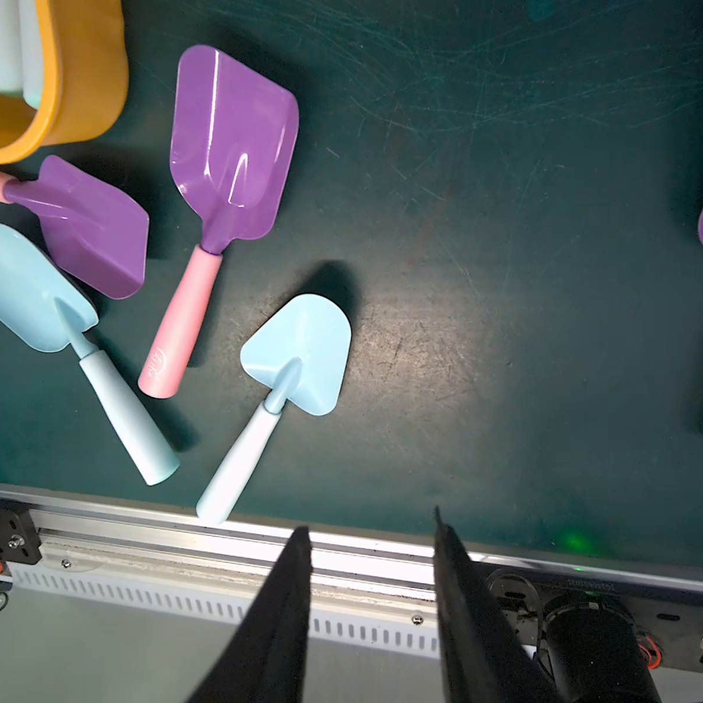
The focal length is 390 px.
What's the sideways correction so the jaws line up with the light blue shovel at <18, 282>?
Left by 9.7 inches.
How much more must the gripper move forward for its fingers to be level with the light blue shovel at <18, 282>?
About 7.8 inches.
